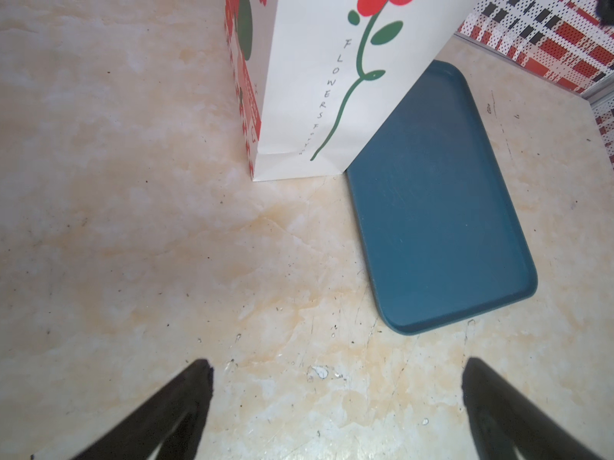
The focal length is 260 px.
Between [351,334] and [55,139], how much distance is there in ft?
1.050

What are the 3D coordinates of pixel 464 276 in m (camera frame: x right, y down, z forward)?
(0.206, 0.058, 0.317)

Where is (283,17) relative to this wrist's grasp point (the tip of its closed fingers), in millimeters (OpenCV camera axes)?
(-22, -149, 36)

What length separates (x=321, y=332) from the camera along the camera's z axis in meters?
0.262

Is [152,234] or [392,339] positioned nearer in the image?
[152,234]

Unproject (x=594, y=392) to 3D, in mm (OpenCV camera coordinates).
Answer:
(410, 218, 324)

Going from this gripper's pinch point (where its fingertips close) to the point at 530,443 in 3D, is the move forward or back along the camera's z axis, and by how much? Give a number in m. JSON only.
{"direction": "back", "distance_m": 0.039}

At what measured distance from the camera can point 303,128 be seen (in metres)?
0.215

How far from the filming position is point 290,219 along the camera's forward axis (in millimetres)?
287

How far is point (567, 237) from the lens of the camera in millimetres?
400

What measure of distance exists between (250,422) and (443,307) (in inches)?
9.17

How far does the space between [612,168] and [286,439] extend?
820 mm

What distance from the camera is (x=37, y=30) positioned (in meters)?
0.279

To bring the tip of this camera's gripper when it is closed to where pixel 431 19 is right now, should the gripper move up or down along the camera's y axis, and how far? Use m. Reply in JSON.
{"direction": "up", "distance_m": 0.167}

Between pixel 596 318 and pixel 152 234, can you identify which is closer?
pixel 152 234

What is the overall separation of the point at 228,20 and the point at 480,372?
357mm

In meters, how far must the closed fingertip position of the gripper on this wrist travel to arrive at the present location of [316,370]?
0.174

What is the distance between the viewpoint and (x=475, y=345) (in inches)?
11.75

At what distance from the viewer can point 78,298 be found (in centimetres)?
22.7

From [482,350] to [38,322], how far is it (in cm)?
42.9

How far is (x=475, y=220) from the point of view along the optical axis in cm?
34.8

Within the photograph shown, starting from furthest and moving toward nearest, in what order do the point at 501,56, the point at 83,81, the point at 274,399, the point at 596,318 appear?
the point at 501,56, the point at 596,318, the point at 83,81, the point at 274,399

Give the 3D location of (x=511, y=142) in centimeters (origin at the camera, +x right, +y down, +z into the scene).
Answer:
(37.6, -15.1, 43.1)

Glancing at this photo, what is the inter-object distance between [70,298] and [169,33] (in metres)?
0.275

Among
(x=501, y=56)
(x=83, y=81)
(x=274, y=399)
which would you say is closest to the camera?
(x=274, y=399)

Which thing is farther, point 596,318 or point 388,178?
point 596,318

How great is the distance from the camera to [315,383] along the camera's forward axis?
9.75 inches
